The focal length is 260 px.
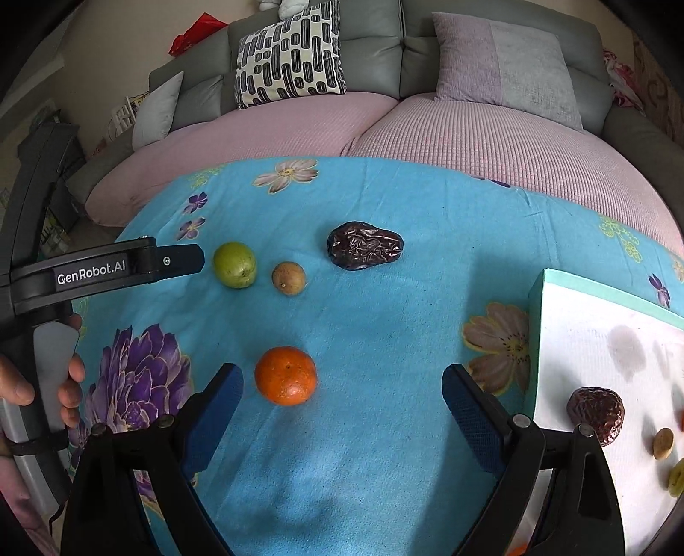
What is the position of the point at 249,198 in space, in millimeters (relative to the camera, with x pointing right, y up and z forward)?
(-109, 114, 287)

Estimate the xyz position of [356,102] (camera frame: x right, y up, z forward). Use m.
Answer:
(0.042, 0.500, 0.552)

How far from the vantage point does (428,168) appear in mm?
269

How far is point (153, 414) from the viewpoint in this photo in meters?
0.149

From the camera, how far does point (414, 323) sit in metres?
0.167

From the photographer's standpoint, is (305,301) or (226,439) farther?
(305,301)

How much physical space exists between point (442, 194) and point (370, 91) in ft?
2.273

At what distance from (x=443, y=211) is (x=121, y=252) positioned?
0.247 meters

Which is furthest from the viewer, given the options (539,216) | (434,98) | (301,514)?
(434,98)

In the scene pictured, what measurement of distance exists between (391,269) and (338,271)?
0.041m

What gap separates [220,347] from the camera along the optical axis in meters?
0.178

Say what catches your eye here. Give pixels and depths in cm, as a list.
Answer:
- round orange tangerine (285,375): 13.5 cm
- mint-rimmed white tray (556,282): 13.5 cm

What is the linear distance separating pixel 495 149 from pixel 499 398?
34.8 cm

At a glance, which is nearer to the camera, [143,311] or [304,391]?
[304,391]

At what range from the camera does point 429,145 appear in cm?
32.5

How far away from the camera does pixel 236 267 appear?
19.6 cm

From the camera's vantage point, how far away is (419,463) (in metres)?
0.115

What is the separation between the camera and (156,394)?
157mm
